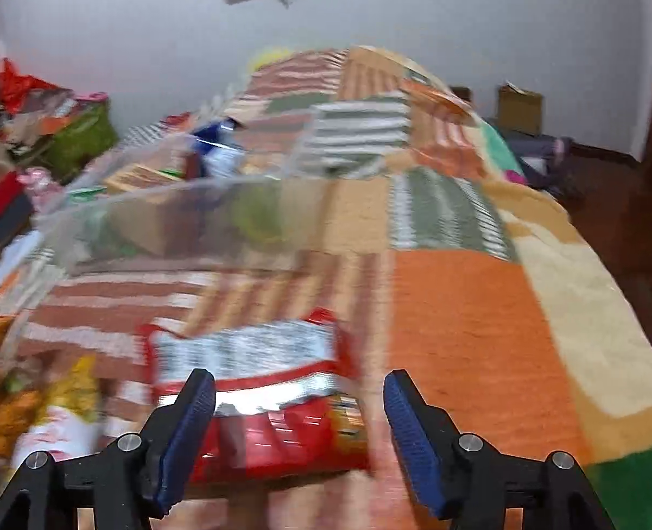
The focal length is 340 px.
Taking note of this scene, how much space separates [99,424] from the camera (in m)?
0.141

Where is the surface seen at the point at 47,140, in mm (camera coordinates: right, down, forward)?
(-1301, -643, 1113)

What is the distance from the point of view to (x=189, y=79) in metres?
1.418

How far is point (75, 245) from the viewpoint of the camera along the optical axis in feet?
0.791

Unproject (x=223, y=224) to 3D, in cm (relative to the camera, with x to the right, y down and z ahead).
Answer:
(-6.4, -2.6, 20.5)

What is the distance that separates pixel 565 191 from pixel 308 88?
4.234 feet

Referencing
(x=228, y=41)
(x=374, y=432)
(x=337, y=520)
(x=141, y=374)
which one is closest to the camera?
(x=337, y=520)

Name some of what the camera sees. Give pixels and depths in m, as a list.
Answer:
- small red foil packet (274, 397): 0.122 m

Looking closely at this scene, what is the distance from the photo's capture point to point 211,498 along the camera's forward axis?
111 millimetres

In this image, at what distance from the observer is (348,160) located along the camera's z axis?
36.3 centimetres

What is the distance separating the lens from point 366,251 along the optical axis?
0.764ft

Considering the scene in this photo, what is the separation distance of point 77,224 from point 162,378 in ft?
0.613

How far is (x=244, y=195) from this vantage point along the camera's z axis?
0.620ft

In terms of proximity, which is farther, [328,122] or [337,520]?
[328,122]

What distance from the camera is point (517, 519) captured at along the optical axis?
0.092 metres

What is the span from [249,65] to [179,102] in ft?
1.417

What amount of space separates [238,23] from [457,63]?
40.31 inches
